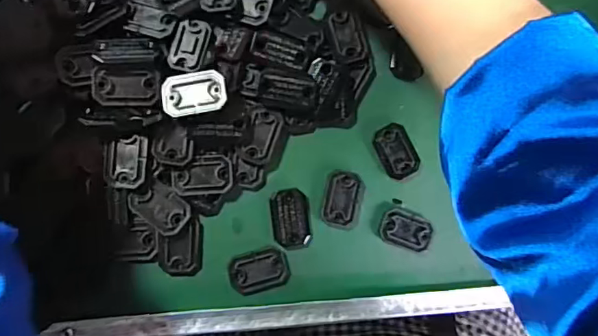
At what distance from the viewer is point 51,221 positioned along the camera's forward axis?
1.120ft

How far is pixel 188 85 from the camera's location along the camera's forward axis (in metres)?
0.34

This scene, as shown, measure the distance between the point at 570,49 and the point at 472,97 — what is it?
1.95 inches

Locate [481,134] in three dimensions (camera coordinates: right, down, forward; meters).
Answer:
(0.096, -0.017, 0.269)

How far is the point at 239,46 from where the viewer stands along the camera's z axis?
0.36m

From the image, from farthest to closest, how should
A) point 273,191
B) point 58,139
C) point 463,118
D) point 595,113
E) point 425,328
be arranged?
point 425,328 > point 273,191 > point 58,139 > point 463,118 > point 595,113

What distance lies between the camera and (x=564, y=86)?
24.4 centimetres

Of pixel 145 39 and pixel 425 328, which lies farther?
pixel 425 328

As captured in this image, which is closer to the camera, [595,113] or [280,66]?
[595,113]

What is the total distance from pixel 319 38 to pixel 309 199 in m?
0.12

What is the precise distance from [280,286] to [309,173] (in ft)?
0.28

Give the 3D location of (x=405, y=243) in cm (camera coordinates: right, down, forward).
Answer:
(8.1, 5.8, 39.0)

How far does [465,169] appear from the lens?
0.934ft

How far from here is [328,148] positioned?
39.1 cm

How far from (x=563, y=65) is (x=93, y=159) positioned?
0.953 ft

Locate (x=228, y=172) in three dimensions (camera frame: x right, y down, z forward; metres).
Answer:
(-0.050, 0.003, 0.364)

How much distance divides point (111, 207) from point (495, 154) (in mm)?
247

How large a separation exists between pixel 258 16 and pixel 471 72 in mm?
156

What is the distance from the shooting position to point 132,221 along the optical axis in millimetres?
356

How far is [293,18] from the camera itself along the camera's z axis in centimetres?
37.0

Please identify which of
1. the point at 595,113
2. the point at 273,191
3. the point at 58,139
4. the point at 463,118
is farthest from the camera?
the point at 273,191

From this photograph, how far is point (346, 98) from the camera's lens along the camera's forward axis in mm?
379

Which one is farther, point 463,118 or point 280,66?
point 280,66
